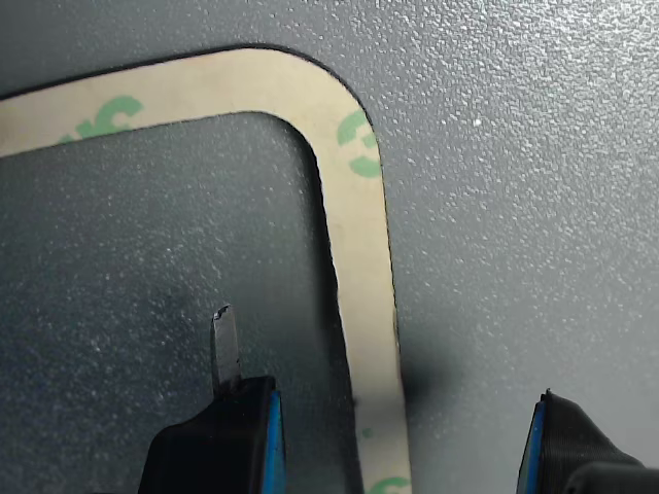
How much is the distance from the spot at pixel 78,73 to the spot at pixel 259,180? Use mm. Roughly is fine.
40mm

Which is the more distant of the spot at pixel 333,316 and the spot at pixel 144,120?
the spot at pixel 333,316

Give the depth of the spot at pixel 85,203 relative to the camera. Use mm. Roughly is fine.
127mm

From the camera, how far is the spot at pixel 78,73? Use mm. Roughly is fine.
115mm

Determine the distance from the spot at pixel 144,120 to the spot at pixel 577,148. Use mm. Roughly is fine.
79mm

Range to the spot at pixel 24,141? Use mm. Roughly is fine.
118mm

